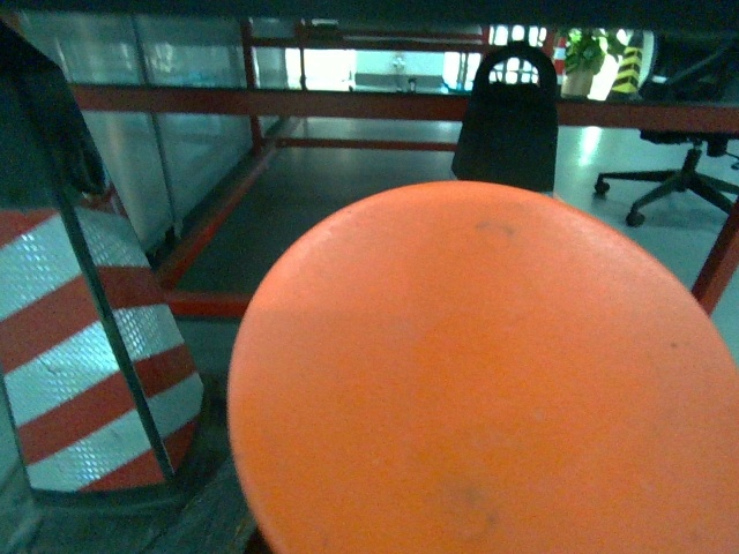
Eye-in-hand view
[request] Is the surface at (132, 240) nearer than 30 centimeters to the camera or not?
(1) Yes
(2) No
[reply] 2
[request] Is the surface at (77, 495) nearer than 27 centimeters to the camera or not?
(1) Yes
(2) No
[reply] 2
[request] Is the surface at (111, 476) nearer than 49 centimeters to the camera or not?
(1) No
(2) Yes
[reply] 1
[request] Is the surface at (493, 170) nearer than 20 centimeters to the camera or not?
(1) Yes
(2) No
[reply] 2
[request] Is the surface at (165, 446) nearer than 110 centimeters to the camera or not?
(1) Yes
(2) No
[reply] 1
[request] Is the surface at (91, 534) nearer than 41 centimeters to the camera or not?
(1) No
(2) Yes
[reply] 1
